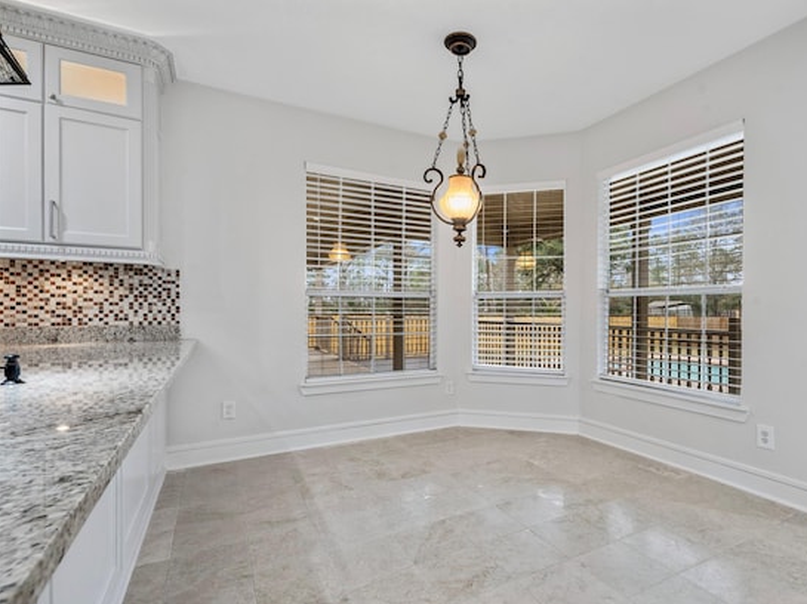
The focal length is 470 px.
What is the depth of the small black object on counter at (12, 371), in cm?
156.9
